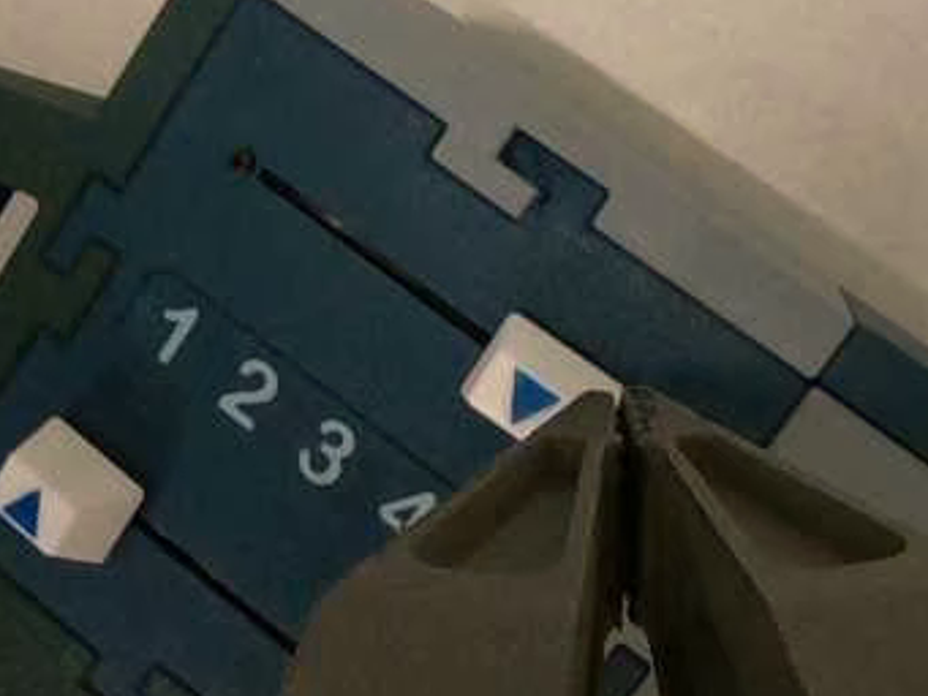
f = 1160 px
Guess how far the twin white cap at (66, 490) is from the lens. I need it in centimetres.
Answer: 16.5
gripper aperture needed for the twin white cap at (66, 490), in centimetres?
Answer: 2.1
